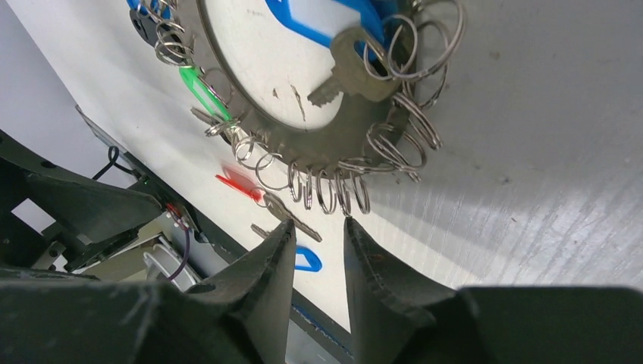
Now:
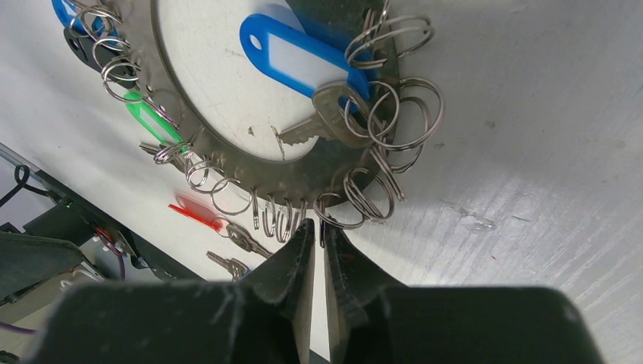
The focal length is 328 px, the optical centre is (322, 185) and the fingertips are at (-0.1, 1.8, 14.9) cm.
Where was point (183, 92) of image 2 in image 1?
[227, 66]
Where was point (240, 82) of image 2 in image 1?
[262, 42]
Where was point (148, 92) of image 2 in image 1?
[201, 72]
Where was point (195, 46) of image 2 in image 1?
[224, 11]
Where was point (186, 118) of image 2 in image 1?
[235, 96]
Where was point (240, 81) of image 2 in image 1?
[262, 41]
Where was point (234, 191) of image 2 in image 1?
[279, 167]
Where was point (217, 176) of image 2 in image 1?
[262, 151]
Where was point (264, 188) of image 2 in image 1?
[302, 160]
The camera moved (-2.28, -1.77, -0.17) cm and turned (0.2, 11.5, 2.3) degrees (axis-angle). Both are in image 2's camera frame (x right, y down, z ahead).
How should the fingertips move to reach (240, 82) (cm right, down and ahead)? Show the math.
Same point in image 1: (262, 42)
Lens distortion: small
Corrected for the turn = (262, 42) rotated by (-0.2, -11.5, -2.3) degrees = (184, 39)
Parallax in x = 184 - 240 = -56 px
Pixels from centre = 184 - 322 = -138 px
Depth = (focal length · move right - pixels from centre · move ahead) / parallax = (328 · (-2.28) - (-138) · (-0.17)) / (-56) = (-747.84 - 23.46) / (-56) = -771.3 / (-56) = 13.8 cm
Right of the camera = (x - centre x) · depth / focal length = (240 - 322) · 13.8 / 328 = -3.5 cm
Down from the camera = (y - centre y) · depth / focal length = (82 - 185) · 13.8 / 328 = -4.3 cm
From the fingertips = (right, down, depth) - fingertips = (-3.5, -4.3, 13.8) - (-0.1, 1.8, 14.9) = (-3.4, -6.1, -1.1) cm
Between the fingers? no
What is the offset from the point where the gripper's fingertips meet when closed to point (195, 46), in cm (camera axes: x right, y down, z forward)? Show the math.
Same point in image 1: (224, 11)
Lens distortion: small
Corrected for the turn = (224, 11) rotated by (-0.2, -11.5, -2.3) degrees = (139, 3)
Parallax in x = 139 - 195 = -56 px
Pixels from centre = 139 - 322 = -183 px
Depth = (focal length · move right - pixels from centre · move ahead) / parallax = (328 · (-2.28) - (-183) · (-0.17)) / (-56) = (-747.84 - 31.11) / (-56) = -778.95 / (-56) = 13.9 cm
Right of the camera = (x - centre x) · depth / focal length = (195 - 322) · 13.9 / 328 = -5.4 cm
Down from the camera = (y - centre y) · depth / focal length = (46 - 185) · 13.9 / 328 = -5.9 cm
From the fingertips = (right, down, depth) - fingertips = (-5.4, -5.9, 13.9) - (-0.1, 1.8, 14.9) = (-5.3, -7.7, -1.0) cm
Between the fingers? no
